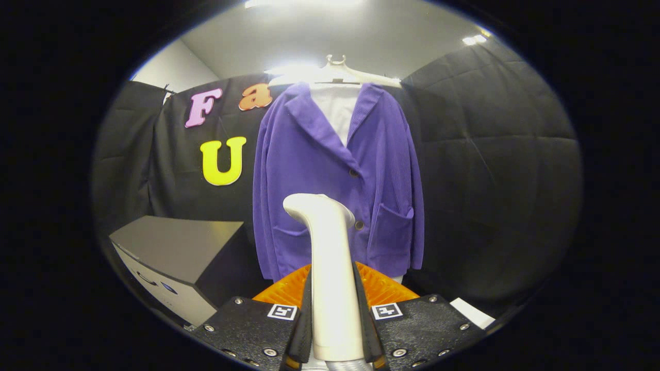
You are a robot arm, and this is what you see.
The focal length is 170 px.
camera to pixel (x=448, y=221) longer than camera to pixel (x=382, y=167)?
Yes.
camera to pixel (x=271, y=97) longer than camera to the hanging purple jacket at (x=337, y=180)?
Yes.
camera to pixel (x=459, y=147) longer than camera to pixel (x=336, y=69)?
Yes.
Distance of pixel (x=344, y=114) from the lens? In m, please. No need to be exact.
0.37
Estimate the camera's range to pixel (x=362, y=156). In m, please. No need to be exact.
0.38
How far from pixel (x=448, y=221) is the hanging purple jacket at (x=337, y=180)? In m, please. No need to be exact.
0.65
